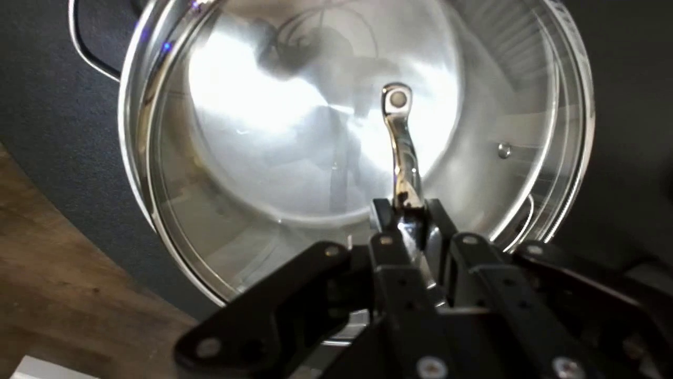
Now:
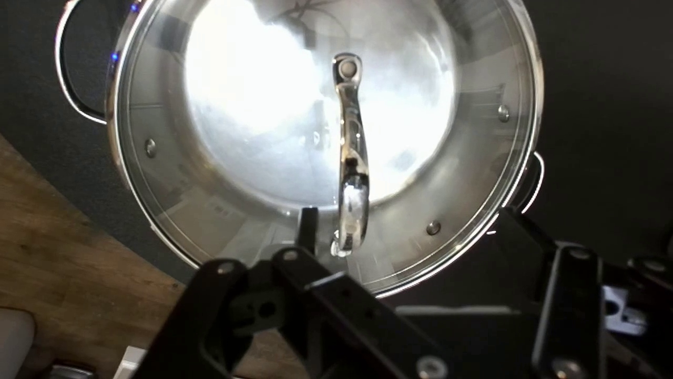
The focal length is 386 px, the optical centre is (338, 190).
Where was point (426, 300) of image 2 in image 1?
hidden
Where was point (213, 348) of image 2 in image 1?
on the gripper
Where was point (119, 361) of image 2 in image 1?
[11, 373]
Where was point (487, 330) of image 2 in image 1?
on the gripper
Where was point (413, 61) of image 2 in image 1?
[423, 78]
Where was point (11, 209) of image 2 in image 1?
out of view
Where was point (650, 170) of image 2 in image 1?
[606, 218]
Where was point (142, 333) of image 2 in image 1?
[44, 342]
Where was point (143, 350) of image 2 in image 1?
[42, 362]
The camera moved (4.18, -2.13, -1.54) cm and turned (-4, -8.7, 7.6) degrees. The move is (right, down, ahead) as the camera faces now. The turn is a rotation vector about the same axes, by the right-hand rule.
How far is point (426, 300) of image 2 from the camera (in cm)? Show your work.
Match in image 1: hidden, so can't triangulate
Estimated depth ≈ 46.8 cm
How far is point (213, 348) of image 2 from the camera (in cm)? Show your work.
Match in image 1: it moves with the camera, so can't triangulate
Estimated depth ≈ 8.6 cm
